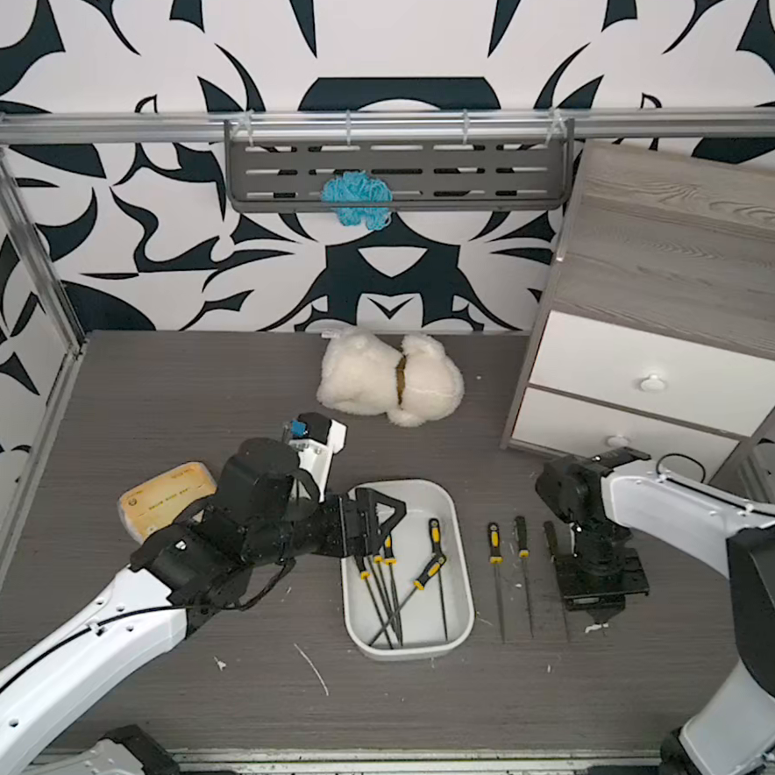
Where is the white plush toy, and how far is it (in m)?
(415, 383), 1.050 m
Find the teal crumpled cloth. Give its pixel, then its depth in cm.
(355, 197), 92.5 cm
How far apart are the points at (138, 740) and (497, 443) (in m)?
0.65
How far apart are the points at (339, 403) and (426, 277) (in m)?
0.28
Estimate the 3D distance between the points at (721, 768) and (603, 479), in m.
0.28
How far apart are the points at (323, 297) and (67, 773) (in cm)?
83.5
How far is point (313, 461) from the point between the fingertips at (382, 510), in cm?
11.5
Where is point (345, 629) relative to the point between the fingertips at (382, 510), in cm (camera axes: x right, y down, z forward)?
-4.4, 15.7, 6.6
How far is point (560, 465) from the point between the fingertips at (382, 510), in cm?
22.7
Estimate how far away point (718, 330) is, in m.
0.79
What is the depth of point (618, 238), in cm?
90.9
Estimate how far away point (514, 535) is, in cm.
96.2
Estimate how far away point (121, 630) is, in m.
0.49
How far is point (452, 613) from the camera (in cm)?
89.7
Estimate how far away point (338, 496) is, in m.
0.66
